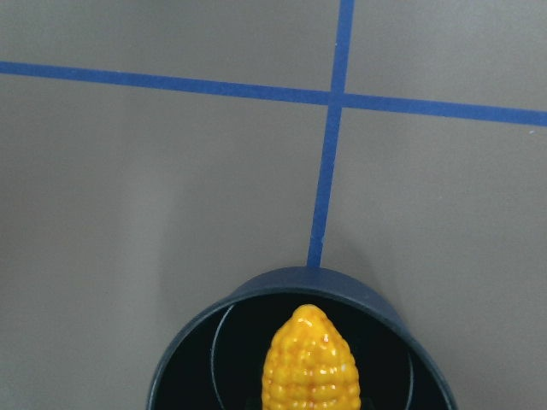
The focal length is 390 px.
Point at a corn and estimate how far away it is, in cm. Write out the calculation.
Location: (310, 371)
Opposite edges: (266, 357), (353, 357)
Size in pixels = 353 − 266 = 87 px
Physical size ≈ 3.5 cm
Depth = focal length × physical size / size in pixels = 390 × 3.5 / 87 = 15.7 cm
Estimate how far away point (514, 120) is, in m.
0.253
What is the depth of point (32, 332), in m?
0.303
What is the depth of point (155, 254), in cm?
28.8
